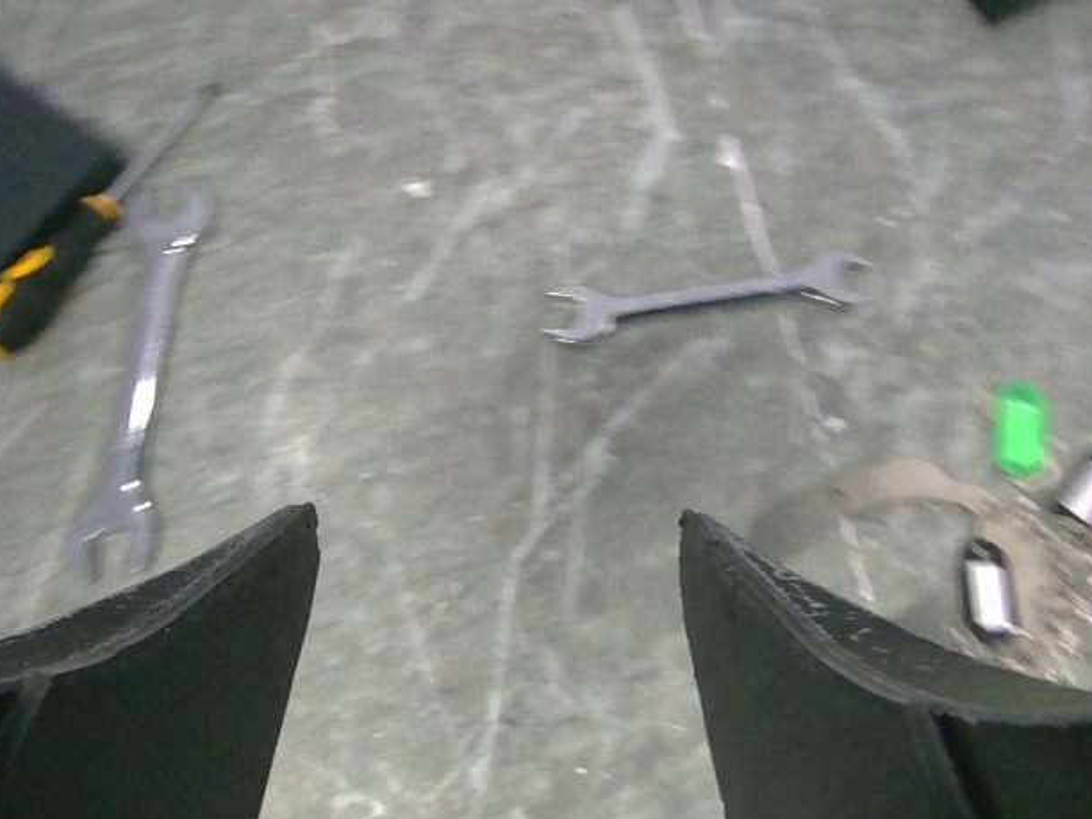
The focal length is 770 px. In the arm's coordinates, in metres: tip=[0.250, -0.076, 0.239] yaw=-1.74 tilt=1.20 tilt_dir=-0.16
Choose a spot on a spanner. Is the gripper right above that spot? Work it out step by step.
Spanner: at (705, 297)
Going straight down, the gripper lands at: (524, 618)
Gap right in the picture ≈ 0.093 m
Gap up in the picture ≈ 0.166 m
Picture right, in the arm's axes = (cos(yaw), sin(yaw)) = (cos(-1.74), sin(-1.74)) = (-0.168, -0.986)
Picture up, in the arm's axes = (-sin(yaw), cos(yaw)) = (0.986, -0.168)
Move = gap right × picture right + gap up × picture up = 0.093 × (-0.168, -0.986) + 0.166 × (0.986, -0.168) = (0.148, -0.120) m
Target = tip + move = (0.250, -0.076) + (0.148, -0.120) = (0.398, -0.196) m
Distance to move = √(0.148² + (-0.120)²) = 0.191 m
Lined up (within 0.02 m)? 0.191 ≥ 0.02, so no
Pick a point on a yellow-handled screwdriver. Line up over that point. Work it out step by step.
Yellow-handled screwdriver: at (36, 282)
Going straight down, the gripper lands at: (524, 618)
Gap right in the picture ≈ -0.260 m
Gap up in the picture ≈ 0.166 m
Picture right, in the arm's axes = (cos(yaw), sin(yaw)) = (cos(-1.74), sin(-1.74)) = (-0.168, -0.986)
Picture up, in the arm's axes = (-sin(yaw), cos(yaw)) = (0.986, -0.168)
Move = gap right × picture right + gap up × picture up = -0.260 × (-0.168, -0.986) + 0.166 × (0.986, -0.168) = (0.207, 0.228) m
Target = tip + move = (0.250, -0.076) + (0.207, 0.228) = (0.457, 0.152) m
Distance to move = √(0.207² + 0.228²) = 0.308 m
Lined up already (within 0.02 m)? 0.308 ≥ 0.02, so no
